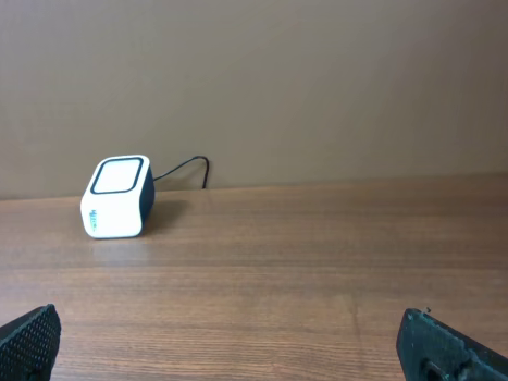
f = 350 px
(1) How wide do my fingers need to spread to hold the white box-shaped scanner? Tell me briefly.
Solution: About 104 millimetres.
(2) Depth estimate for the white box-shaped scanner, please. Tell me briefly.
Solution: 503 millimetres.
